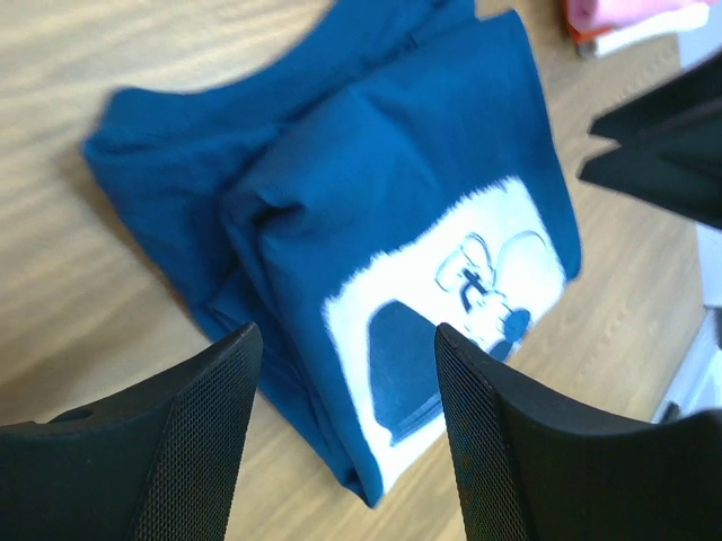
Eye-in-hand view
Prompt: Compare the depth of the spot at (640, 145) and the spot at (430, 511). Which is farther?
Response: The spot at (430, 511)

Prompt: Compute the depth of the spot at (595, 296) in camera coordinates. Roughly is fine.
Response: 437mm

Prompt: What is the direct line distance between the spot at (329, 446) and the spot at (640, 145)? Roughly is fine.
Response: 214mm

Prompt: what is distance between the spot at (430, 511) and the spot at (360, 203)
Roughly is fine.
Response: 230mm

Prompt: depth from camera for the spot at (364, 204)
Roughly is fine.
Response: 197mm

